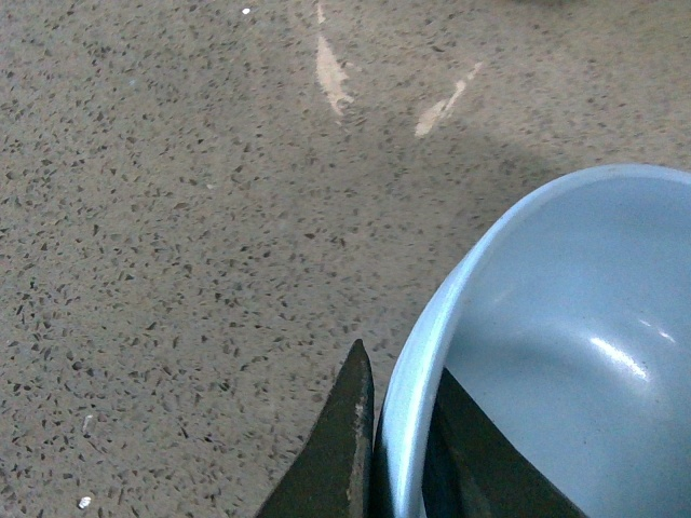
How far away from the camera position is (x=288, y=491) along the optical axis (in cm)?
5.8

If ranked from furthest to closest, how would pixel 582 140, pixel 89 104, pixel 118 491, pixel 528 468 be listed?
pixel 582 140 → pixel 89 104 → pixel 118 491 → pixel 528 468

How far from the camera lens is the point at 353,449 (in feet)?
0.213

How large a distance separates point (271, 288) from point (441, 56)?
122 mm

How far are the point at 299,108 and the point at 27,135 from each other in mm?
95

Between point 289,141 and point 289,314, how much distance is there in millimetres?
64

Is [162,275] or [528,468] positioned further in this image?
[162,275]

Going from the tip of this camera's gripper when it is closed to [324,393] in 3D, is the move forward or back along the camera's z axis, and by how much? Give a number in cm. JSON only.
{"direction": "forward", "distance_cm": 3.3}

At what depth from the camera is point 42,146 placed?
0.147m

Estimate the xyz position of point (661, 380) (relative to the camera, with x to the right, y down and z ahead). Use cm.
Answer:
(9.6, 3.5, 12.9)

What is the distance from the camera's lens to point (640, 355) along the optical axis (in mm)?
131

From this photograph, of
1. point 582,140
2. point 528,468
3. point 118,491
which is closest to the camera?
point 528,468

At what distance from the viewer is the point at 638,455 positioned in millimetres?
127

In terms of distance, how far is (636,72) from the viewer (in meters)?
0.193

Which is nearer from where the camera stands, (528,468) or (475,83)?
(528,468)

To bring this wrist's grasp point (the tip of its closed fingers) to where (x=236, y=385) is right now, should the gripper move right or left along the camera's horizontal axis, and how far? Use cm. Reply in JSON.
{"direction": "left", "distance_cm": 4.2}

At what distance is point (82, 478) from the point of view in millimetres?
120

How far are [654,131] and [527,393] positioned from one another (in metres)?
0.137

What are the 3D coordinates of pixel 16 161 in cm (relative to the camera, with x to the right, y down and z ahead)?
(-11.1, -3.5, 14.4)

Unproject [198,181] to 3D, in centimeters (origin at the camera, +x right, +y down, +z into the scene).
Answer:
(-5.1, -2.9, 15.0)

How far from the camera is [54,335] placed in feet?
0.426

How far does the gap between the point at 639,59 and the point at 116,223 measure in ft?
0.760

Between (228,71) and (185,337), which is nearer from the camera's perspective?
(185,337)

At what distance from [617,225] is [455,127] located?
0.254 feet

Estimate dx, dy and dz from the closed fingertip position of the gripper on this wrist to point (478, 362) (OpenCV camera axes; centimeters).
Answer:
(3.0, 0.7, 2.4)

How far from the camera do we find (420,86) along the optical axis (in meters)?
0.174

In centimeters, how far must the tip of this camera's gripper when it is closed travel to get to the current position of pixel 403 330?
4.3
